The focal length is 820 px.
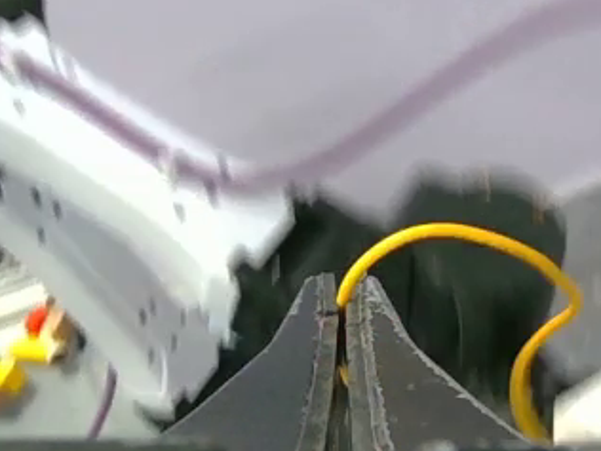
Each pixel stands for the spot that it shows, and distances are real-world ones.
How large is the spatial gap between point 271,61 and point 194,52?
73mm

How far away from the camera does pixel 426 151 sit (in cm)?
84.3

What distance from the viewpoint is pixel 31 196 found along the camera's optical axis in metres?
0.482

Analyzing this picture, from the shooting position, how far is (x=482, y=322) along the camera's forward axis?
0.287 meters

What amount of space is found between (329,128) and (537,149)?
21.5 cm

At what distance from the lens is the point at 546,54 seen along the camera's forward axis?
769 mm

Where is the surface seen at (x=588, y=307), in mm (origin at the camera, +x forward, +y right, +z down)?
(665, 238, 67)

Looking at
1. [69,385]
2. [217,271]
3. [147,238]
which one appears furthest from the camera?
[69,385]

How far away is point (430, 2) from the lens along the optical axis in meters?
0.745

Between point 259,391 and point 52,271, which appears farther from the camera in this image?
point 52,271

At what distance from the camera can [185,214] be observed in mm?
379

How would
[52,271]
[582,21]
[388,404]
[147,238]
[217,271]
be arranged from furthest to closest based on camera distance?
[582,21], [52,271], [147,238], [217,271], [388,404]

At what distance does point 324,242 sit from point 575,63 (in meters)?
0.496

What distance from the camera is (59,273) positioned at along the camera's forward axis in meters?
0.511

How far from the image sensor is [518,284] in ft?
0.920

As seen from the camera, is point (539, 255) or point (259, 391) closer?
point (259, 391)

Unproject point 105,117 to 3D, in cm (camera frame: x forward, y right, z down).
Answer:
(39.6, -9.2, -5.2)

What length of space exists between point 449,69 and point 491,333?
0.537 metres

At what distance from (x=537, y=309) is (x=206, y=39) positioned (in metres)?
0.564

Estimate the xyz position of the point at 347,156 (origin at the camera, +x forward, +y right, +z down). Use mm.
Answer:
(854, 50, -72)

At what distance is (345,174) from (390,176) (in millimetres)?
48

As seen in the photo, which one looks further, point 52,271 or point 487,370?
point 52,271

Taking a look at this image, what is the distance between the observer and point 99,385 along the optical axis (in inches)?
34.64
